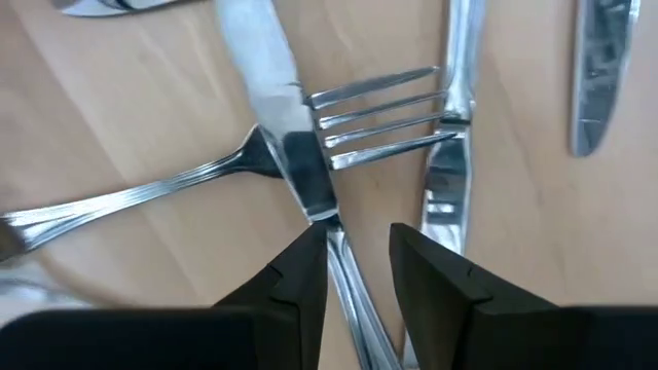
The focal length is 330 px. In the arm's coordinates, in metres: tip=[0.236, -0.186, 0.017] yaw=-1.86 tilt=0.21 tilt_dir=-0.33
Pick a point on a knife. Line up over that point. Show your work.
Knife: pixel (278, 122)
Where the gripper would land: (352, 220)
Offset right in the picture ≈ -0.027 m
Offset up in the picture ≈ 0.038 m
Picture right, in the arm's axes = (cos(yaw), sin(yaw)) = (cos(-1.86), sin(-1.86)) = (-0.285, -0.958)
Picture up, in the arm's axes = (-sin(yaw), cos(yaw)) = (0.958, -0.285)
Move = offset right · picture right + offset up · picture up = -0.027 · (-0.285, -0.958) + 0.038 · (0.958, -0.285) = (0.044, 0.015) m
Goal = tip + move = (0.236, -0.186) + (0.044, 0.015) = (0.280, -0.171) m
Distance to move = √(0.044² + 0.015²) = 0.046 m
Lined up before moving (within 0.02 m)? 0.046 ≥ 0.02, so no
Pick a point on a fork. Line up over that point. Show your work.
Fork: pixel (206, 176)
Where the gripper would land: (352, 220)
Offset right in the picture ≈ -0.056 m
Offset up in the picture ≈ 0.018 m
Picture right, in the arm's axes = (cos(yaw), sin(yaw)) = (cos(-1.86), sin(-1.86)) = (-0.285, -0.958)
Picture up, in the arm's axes = (-sin(yaw), cos(yaw)) = (0.958, -0.285)
Move = offset right · picture right + offset up · picture up = -0.056 · (-0.285, -0.958) + 0.018 · (0.958, -0.285) = (0.033, 0.049) m
Goal = tip + move = (0.236, -0.186) + (0.033, 0.049) = (0.269, -0.137) m
Distance to move = √(0.033² + 0.049²) = 0.059 m
Lined up before moving (within 0.02 m)? 0.059 ≥ 0.02, so no
